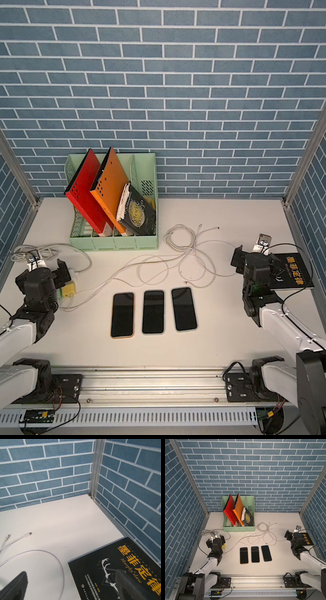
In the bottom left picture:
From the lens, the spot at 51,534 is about 0.317 m away.
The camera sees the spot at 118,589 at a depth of 0.091 m.
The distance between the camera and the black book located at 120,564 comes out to 0.253 m.
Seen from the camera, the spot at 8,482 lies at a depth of 0.360 m.
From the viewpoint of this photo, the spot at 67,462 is 0.419 m away.
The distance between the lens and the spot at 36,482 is 0.408 m.
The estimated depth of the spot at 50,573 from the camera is 0.229 m.
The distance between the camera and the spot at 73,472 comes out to 0.456 m.
